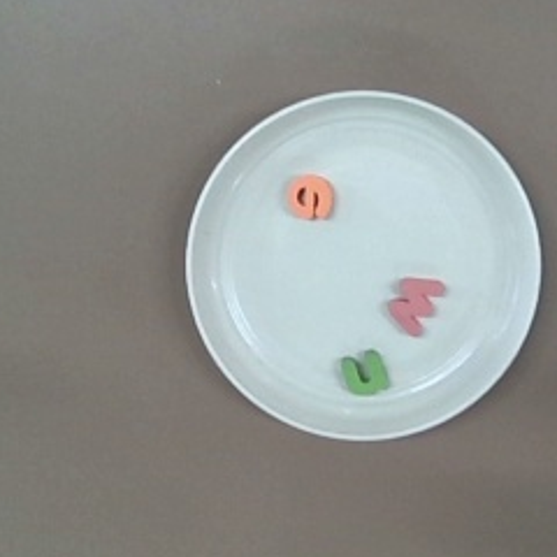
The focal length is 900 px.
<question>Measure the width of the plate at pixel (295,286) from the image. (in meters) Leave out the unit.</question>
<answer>0.199</answer>
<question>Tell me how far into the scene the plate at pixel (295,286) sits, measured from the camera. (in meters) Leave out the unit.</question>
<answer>0.526</answer>
